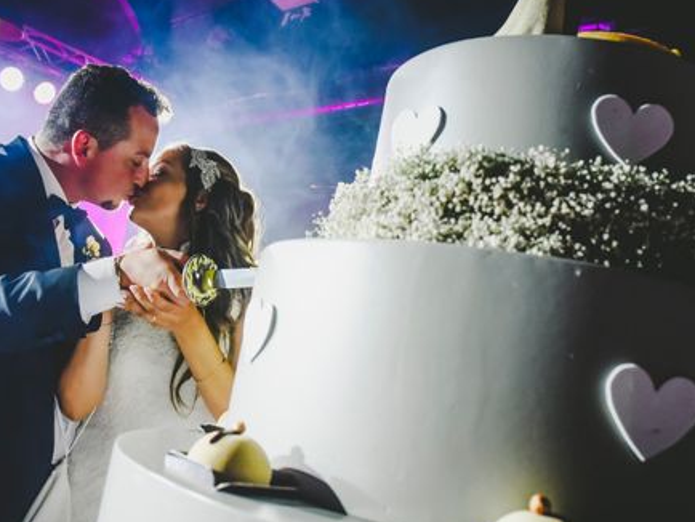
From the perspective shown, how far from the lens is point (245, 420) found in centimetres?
152

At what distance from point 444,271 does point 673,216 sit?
1.82 feet

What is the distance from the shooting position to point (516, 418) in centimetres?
120

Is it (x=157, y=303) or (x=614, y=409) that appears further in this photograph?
(x=157, y=303)

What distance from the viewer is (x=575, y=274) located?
1242mm

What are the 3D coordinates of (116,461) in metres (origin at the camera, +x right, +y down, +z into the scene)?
(-0.54, 0.47, 1.32)

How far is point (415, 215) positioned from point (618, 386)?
1.93ft

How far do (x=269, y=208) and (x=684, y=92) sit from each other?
825 centimetres

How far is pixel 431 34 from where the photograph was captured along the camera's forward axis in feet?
20.2

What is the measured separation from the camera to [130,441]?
5.07 feet

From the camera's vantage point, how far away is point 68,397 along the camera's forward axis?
244 centimetres

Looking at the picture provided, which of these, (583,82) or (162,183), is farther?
(162,183)

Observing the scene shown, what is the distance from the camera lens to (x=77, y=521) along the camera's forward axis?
2671 millimetres

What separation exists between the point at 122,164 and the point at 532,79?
5.86 feet

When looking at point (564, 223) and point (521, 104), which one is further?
point (521, 104)

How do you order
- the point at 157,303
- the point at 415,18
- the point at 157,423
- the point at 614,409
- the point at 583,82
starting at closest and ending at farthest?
the point at 614,409 → the point at 583,82 → the point at 157,303 → the point at 157,423 → the point at 415,18

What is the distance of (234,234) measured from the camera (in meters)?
3.08

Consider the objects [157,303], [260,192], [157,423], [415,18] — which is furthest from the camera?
[260,192]

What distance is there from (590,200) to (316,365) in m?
0.71

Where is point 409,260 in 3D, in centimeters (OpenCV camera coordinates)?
(13, 0, 130)

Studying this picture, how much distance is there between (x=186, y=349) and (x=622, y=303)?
1.88m

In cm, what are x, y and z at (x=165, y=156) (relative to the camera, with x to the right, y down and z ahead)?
(-98, -56, 314)

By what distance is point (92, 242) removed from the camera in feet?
8.64
